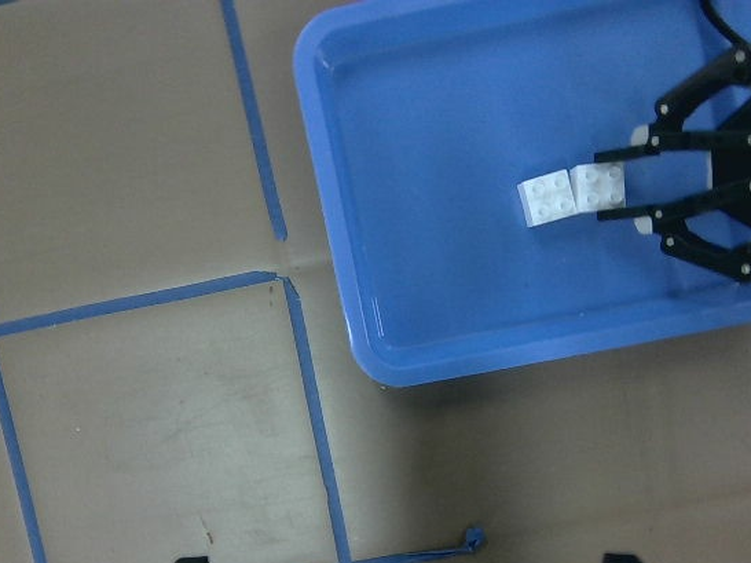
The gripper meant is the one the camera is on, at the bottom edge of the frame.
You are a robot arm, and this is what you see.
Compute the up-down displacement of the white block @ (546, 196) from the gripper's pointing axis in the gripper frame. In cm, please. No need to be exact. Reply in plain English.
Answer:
Shift 12 centimetres up to line up.
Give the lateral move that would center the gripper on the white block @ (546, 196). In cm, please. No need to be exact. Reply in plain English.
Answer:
It comes to 12 centimetres to the right.
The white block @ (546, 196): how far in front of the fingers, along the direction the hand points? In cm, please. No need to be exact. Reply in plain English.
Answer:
Still 31 centimetres.
